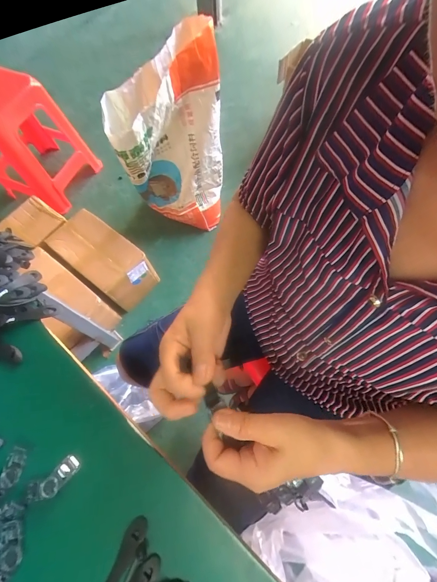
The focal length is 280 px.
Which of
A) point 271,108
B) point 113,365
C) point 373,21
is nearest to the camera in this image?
point 373,21

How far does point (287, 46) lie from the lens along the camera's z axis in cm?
179.3

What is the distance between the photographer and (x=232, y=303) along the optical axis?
331 millimetres

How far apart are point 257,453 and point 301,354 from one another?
0.167 meters

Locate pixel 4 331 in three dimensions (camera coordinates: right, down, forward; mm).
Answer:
(-279, 53, 365)

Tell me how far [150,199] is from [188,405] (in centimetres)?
128.4

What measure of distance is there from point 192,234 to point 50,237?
0.605 m

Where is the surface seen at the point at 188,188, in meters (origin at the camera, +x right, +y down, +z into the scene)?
(-0.128, -0.435, 1.188)

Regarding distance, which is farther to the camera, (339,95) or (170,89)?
(170,89)

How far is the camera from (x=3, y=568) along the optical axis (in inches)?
10.51

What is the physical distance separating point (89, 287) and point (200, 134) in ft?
2.345

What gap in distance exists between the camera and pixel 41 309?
0.382m

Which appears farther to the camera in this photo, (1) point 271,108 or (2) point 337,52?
(1) point 271,108

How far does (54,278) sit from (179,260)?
1.717ft

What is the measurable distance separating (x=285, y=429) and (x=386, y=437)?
10.7 cm

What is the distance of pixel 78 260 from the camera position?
1112 millimetres

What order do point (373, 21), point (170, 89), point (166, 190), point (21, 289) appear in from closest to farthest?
point (373, 21), point (21, 289), point (170, 89), point (166, 190)

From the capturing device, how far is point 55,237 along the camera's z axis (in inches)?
45.33

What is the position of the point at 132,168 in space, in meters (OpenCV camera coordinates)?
(-0.306, -0.434, 0.993)

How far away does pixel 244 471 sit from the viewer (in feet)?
0.736

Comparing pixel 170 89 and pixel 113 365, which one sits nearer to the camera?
pixel 170 89

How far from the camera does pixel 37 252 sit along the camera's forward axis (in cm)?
111.9

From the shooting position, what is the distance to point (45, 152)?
6.482 ft
